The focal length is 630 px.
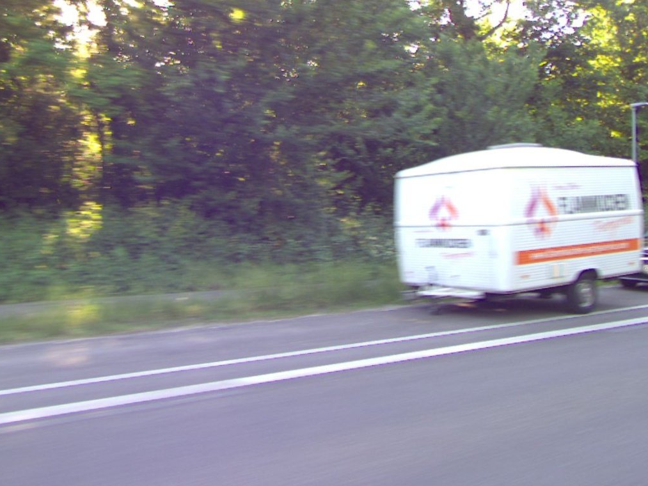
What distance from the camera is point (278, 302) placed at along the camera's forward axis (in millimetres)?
10199

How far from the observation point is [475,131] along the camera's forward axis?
1952cm

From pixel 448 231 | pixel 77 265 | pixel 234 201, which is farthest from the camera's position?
pixel 234 201

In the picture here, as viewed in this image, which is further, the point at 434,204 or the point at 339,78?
the point at 339,78

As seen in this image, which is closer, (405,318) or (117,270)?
(405,318)

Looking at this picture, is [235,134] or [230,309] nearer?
[230,309]

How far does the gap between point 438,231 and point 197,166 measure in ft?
20.8

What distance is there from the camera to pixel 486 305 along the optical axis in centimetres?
1066

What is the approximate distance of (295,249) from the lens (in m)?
15.9

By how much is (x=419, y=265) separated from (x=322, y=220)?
722 cm

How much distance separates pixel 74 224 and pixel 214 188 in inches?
136

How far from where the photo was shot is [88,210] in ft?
42.9

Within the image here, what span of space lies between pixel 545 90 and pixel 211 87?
18.8 metres

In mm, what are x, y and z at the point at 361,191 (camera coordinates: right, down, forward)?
(1415, -1985, 25489)

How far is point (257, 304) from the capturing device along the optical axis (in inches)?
389

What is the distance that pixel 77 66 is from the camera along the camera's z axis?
44.0 feet

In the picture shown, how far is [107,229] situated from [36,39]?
13.8 feet

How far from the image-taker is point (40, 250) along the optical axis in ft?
37.6

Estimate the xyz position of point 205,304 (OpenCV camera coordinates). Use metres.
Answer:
(-1.80, 0.88, 9.39)

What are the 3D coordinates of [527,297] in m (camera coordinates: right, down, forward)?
(3.46, 0.87, 11.78)

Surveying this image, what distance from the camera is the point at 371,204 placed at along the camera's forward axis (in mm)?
21088

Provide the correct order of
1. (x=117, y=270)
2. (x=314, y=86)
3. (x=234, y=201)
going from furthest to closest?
(x=234, y=201) > (x=314, y=86) > (x=117, y=270)

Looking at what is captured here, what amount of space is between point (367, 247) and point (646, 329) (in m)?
8.46
